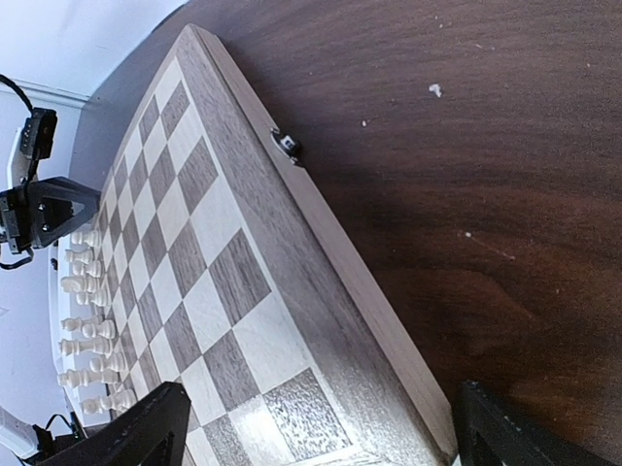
The spot at pixel column 463, row 210 or the spot at pixel column 78, row 149, which one's closer?
Pretty sure it's the spot at pixel column 463, row 210.
How far into the scene is the spot at pixel column 534, row 379, counting from the camera?
Estimated at 8.0 cm.
How long would a straight line from the spot at pixel column 544, row 97 to the spot at pixel column 534, row 379 be?
approx 8.9 cm
What is the distance between the camera and the spot at pixel column 120, row 263?
22.3 cm from the camera.
How far away does the spot at pixel column 544, row 97 sit from the point where this was shot?
It's about 8.3 cm away.
The spot at pixel column 463, row 210 to the spot at pixel column 436, row 401, how far?
~6.2 cm
How far are the spot at pixel column 120, row 263 and the spot at pixel column 78, row 149 from each other?
roughly 49.0 cm
Does the gap between the lens and the spot at pixel column 556, row 342 exceed 4 cm? True or false?
true
